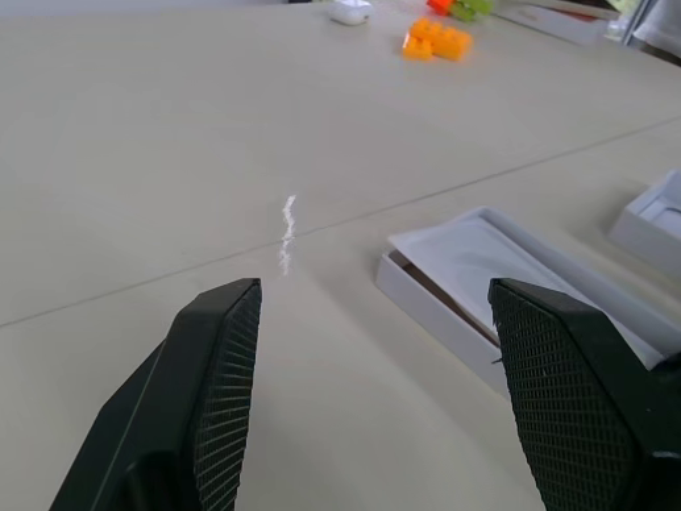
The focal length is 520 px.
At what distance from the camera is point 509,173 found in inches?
14.39

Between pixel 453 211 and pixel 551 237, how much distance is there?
0.061 m

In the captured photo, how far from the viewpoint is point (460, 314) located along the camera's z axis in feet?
0.770

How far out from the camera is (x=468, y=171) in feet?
1.172

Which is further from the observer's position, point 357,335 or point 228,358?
point 357,335

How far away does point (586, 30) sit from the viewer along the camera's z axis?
70.9 cm

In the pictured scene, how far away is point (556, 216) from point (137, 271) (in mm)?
253

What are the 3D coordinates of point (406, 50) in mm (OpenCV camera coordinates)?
(66, -208, 523)

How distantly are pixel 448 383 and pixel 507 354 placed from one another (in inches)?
5.12

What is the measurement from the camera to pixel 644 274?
30.4 cm

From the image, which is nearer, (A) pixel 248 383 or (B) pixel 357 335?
(A) pixel 248 383

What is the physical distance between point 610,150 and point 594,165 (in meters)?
0.041

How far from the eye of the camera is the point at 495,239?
29.5 centimetres

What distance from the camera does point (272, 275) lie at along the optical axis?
0.250m

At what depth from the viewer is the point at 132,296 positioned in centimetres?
22.5

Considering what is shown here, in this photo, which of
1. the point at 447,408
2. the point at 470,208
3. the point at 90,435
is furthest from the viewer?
the point at 470,208

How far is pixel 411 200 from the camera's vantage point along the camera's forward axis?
1.046ft

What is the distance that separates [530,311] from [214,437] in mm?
53

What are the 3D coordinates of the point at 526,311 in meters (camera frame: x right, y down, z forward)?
(0.031, 0.009, 0.088)

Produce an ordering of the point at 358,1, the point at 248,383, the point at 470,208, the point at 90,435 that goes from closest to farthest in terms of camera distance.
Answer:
the point at 90,435 < the point at 248,383 < the point at 470,208 < the point at 358,1

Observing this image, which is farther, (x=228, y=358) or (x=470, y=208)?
(x=470, y=208)

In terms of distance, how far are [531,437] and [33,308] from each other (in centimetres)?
20.4

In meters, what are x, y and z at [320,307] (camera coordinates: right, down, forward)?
(-0.009, 0.024, 0.240)
